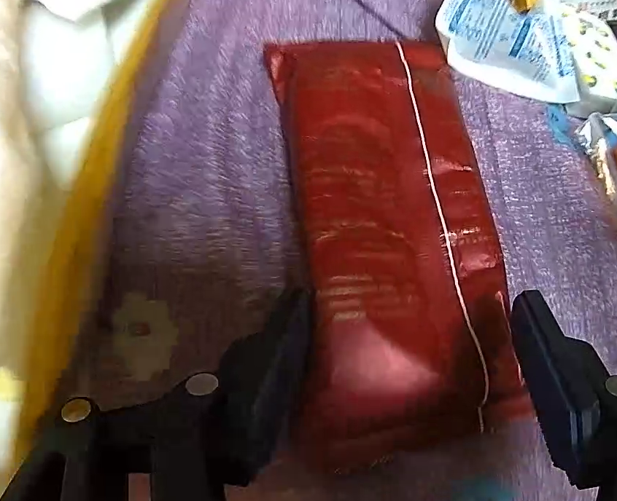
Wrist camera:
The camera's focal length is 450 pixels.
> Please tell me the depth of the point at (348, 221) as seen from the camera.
12.6 cm
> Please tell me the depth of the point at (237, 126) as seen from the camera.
16.4 cm
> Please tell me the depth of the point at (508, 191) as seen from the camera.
17.1 cm
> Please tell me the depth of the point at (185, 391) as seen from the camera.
8.0 cm
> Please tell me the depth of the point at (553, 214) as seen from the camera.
17.0 cm
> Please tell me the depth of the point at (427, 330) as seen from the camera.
11.2 cm
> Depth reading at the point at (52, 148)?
14.5 cm
